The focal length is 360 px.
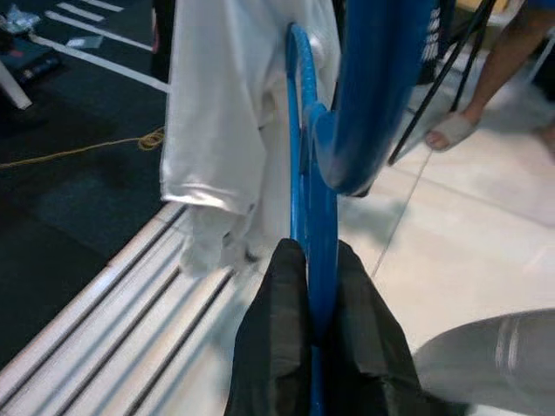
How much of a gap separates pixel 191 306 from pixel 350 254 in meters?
0.845

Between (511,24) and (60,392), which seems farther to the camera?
(511,24)

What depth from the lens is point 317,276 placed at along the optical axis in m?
0.068

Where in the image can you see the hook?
(303, 216)

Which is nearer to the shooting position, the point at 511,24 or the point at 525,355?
the point at 525,355

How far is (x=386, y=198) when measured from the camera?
3.459ft

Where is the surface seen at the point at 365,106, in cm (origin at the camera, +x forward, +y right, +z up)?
(7.7, 1.9, 2.2)

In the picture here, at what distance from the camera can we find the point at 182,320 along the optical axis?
84.3cm

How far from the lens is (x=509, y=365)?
13.90 inches

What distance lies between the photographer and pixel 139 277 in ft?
3.008

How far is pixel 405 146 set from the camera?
3.911 feet

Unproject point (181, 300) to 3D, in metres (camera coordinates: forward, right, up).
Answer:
(0.875, -0.235, -0.226)

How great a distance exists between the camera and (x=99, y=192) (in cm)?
109.7

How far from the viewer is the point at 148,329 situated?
0.831 m

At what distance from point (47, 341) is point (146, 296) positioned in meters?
0.229

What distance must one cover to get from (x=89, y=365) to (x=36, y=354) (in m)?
0.132

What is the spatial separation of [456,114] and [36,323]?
1.370 metres

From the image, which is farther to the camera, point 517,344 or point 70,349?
point 70,349
